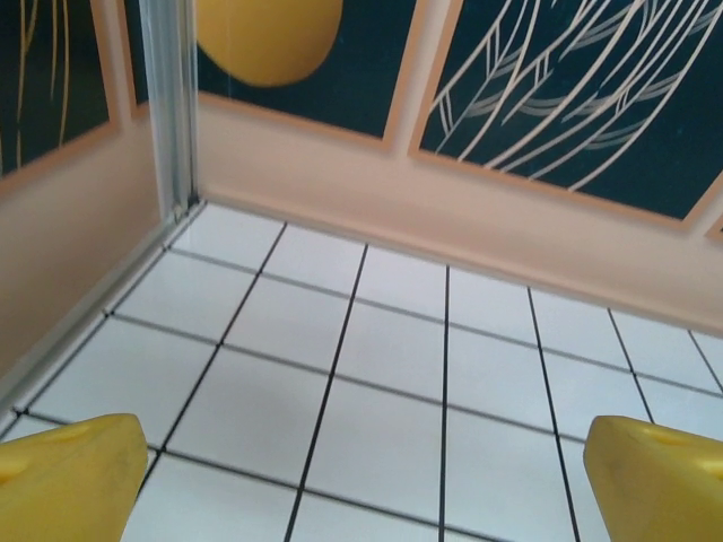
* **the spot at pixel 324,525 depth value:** 0.290 m
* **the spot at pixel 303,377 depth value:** 0.374 m
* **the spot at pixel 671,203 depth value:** 0.488 m
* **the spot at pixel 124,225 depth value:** 0.474 m
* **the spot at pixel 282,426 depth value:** 0.337 m
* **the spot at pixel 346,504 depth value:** 0.302 m
